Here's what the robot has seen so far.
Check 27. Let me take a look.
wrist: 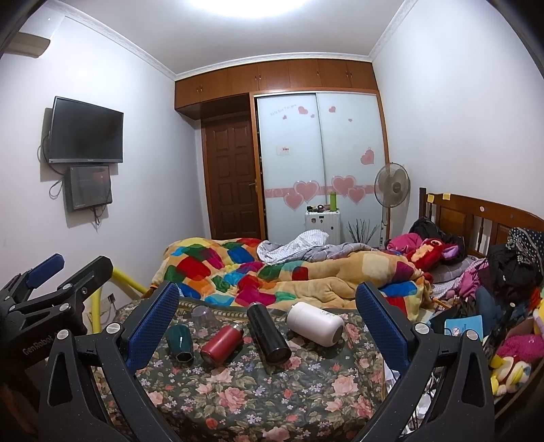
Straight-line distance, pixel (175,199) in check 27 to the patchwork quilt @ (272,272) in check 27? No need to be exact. Approx. 1.8 m
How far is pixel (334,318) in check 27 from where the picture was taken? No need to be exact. Approx. 0.4 m
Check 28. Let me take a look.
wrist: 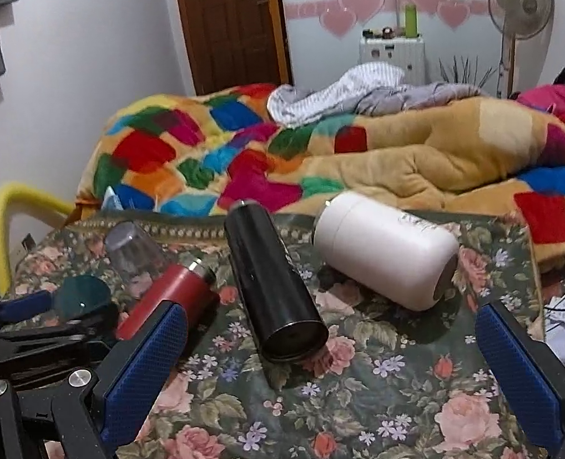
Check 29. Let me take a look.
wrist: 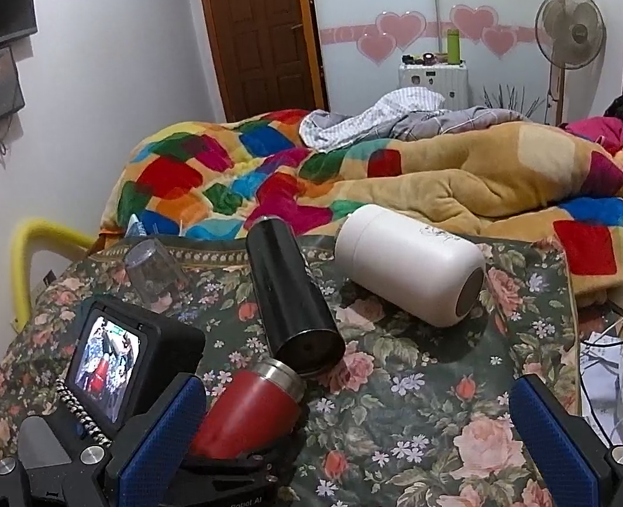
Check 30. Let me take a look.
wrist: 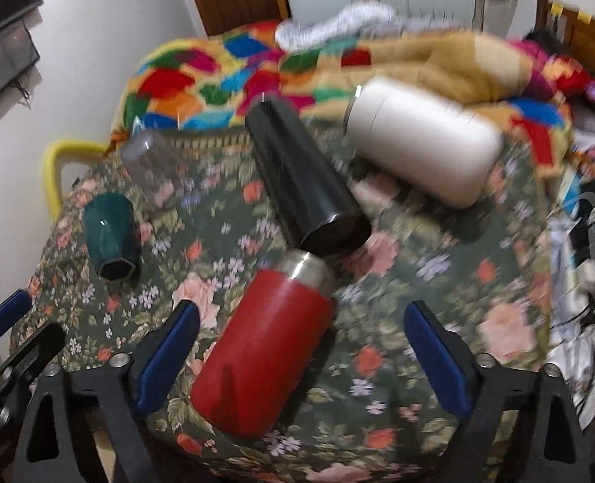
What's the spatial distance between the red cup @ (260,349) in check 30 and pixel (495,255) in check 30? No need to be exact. Approx. 0.2 m
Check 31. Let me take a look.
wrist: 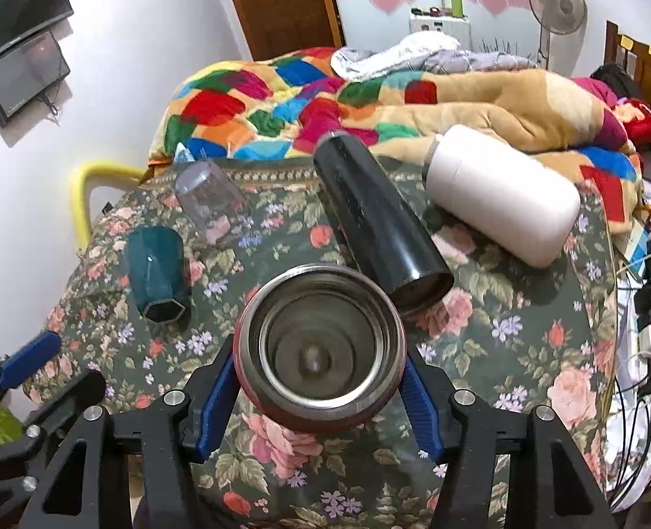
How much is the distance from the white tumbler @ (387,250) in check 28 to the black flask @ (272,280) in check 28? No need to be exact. Approx. 0.1 m
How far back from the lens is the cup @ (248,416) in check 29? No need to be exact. Approx. 0.2 m
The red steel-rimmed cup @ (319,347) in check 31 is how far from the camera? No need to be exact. Approx. 0.1 m
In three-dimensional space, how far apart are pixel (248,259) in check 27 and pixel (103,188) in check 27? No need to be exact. Approx. 1.1 m
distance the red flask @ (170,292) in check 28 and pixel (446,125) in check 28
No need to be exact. Approx. 0.6 m
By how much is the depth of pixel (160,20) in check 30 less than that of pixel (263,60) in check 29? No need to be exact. 1.1 m
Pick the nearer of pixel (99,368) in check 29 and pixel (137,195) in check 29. Pixel (99,368) in check 29
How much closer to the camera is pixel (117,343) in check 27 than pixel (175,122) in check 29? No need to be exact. 2.2 m
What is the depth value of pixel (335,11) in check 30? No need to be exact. Approx. 1.4 m
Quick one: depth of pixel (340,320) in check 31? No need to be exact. Approx. 0.1 m
